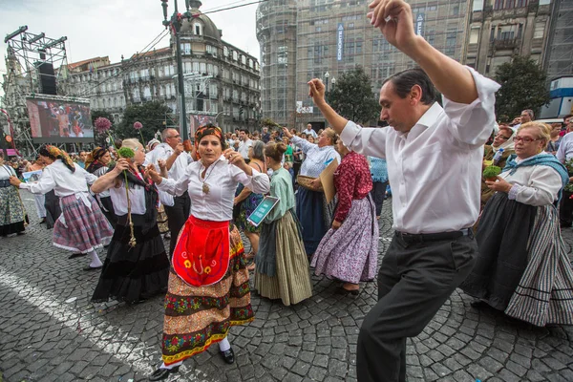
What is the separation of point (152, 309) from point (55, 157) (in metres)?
3.23

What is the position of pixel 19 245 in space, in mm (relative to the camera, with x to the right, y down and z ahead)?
(-5986, 1231, 6266)

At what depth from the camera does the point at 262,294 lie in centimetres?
355

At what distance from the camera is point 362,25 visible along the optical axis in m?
31.0

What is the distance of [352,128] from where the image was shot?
6.93ft

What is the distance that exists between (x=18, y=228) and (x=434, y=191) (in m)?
9.56

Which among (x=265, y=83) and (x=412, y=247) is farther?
(x=265, y=83)

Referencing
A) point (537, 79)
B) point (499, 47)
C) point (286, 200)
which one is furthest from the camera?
point (499, 47)

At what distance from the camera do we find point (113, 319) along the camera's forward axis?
332 centimetres

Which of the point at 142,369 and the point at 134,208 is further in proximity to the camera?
the point at 134,208

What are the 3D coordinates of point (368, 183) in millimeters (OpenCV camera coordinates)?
(1058, -93, 3621)

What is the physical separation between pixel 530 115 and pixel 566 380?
557 centimetres

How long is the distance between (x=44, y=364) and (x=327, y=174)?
3.49 meters

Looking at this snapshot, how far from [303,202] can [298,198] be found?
18cm

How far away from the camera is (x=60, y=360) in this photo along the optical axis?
270 cm

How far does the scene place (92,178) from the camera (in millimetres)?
5297

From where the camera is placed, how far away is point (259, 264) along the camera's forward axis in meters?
3.49

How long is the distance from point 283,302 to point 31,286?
4.01m

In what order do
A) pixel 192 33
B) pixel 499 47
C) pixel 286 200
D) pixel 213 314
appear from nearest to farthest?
1. pixel 213 314
2. pixel 286 200
3. pixel 499 47
4. pixel 192 33

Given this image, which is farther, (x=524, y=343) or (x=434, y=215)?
(x=524, y=343)

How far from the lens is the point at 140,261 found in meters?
3.60

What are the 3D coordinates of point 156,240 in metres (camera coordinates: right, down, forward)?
(-1.73, 0.65, 3.71)

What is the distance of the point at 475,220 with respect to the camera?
158 cm
